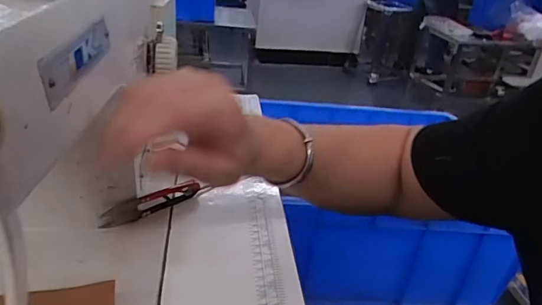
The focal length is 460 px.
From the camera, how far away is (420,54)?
270.0cm

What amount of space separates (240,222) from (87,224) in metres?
0.136

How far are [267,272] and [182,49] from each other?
2488 mm

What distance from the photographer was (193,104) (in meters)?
0.264

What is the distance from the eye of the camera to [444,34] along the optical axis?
237.1 centimetres

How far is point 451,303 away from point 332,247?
0.220 metres

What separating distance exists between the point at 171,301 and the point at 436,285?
1.570 feet

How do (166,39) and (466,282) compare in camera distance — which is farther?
(466,282)

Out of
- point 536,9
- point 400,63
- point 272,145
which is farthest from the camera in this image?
point 400,63

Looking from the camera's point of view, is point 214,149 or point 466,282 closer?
point 214,149

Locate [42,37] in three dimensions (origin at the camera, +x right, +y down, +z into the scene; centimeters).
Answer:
(-10.3, -5.1, 20.5)

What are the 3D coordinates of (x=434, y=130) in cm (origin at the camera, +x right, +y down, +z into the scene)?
(15.3, -2.1, 42.8)

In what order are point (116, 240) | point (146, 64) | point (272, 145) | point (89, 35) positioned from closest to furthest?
point (89, 35)
point (272, 145)
point (116, 240)
point (146, 64)

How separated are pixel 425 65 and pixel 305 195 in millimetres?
2541

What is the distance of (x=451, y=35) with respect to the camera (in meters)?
2.342

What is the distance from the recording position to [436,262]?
668 mm

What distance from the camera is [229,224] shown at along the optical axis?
0.433 metres

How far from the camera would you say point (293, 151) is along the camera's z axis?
0.363 m

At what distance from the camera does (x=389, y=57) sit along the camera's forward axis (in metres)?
2.769

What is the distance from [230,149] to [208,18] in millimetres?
2019

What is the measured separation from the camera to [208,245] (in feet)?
1.330

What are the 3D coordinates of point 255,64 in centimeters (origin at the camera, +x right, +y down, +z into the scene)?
(-8.9, -51.7, 269.4)

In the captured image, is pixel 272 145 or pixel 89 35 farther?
pixel 272 145
